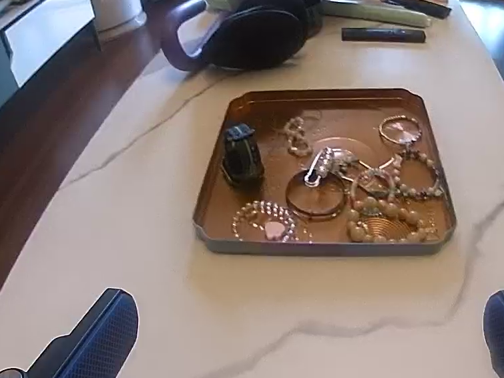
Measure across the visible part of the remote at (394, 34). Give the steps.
Real size: about 14.7 cm
Edges: (341, 33), (425, 36)
Size in pixels = sqrt((425 - 341)^2 + (36 - 33)^2) = 84 px
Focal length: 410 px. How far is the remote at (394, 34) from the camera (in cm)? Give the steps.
Distance from the camera = focal length * real size / size in pixels = 410 * 14.7 / 84 = 71.8 cm
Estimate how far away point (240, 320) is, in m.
0.32
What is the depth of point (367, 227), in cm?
38.9
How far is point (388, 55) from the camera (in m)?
0.64
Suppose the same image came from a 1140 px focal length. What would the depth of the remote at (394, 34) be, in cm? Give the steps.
Distance from the camera = focal length * real size / size in pixels = 1140 * 14.7 / 84 = 199.5 cm
